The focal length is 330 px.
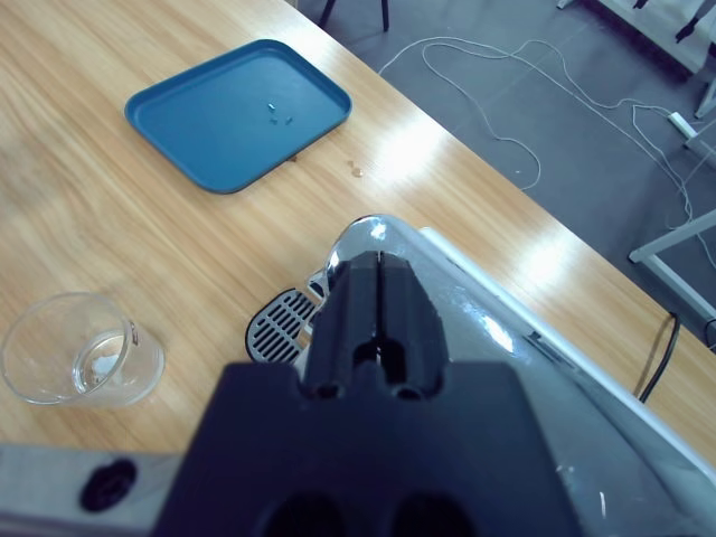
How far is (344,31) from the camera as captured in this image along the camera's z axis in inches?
67.99

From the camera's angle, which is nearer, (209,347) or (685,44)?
(209,347)

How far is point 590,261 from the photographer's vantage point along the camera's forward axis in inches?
17.59

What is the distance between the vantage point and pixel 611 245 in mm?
1535

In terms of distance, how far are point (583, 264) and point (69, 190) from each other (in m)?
0.60

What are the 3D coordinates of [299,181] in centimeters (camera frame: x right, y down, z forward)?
(-8.0, -12.1, 39.0)

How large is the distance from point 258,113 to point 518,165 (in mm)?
1535

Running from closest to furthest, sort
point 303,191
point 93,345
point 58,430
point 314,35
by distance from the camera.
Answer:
point 58,430 < point 93,345 < point 303,191 < point 314,35

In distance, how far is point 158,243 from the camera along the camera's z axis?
32.4 cm

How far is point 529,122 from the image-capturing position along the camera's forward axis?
5.830 ft

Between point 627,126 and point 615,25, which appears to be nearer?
point 627,126

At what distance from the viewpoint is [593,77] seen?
212.5cm

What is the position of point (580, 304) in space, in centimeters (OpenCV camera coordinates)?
(26.5, 2.5, 41.3)

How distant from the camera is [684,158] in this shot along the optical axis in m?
2.00

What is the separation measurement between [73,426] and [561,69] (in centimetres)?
275.3

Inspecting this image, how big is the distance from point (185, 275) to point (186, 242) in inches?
1.45

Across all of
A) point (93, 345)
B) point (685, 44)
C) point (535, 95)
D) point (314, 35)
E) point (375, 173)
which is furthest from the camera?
point (685, 44)

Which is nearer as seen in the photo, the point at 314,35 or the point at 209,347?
the point at 209,347

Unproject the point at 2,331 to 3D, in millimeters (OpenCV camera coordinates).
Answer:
(-302, 39, 264)

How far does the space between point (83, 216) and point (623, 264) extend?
1867 millimetres

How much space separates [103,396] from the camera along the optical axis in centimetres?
21.7

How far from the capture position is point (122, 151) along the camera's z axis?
352mm

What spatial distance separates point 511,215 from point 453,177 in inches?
3.68
